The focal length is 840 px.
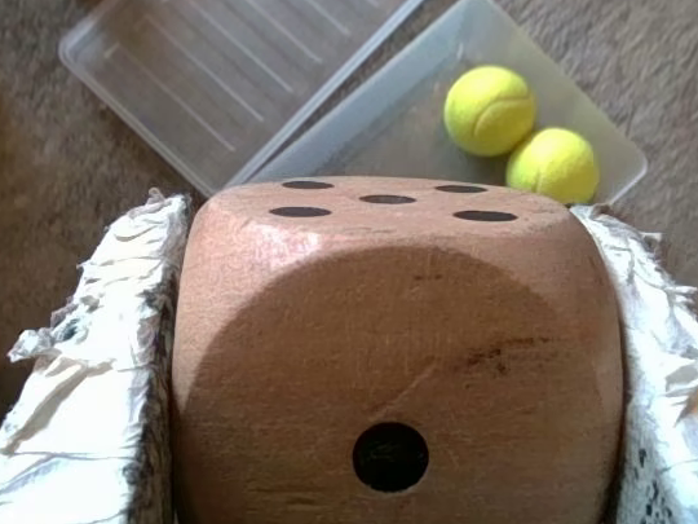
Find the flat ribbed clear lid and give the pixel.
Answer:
(251, 5)

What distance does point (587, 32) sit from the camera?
705mm

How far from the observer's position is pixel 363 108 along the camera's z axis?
66.9cm

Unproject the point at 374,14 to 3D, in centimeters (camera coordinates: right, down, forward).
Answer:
(1.9, -20.4, 69.5)

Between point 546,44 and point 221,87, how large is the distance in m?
0.27

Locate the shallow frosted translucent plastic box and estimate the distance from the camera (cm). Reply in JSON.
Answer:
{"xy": [602, 148], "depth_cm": 62.6}

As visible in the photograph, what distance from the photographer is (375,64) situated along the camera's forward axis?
687 mm

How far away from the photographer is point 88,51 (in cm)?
67.8

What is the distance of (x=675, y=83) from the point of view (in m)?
0.70

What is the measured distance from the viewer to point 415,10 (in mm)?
696

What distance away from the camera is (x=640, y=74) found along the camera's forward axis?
2.302 ft

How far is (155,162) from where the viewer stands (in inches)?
26.39

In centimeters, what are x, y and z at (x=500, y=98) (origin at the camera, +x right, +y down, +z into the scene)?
(10.9, -11.9, 62.0)

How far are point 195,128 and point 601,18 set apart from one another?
350 mm

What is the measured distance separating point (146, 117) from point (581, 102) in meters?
0.34
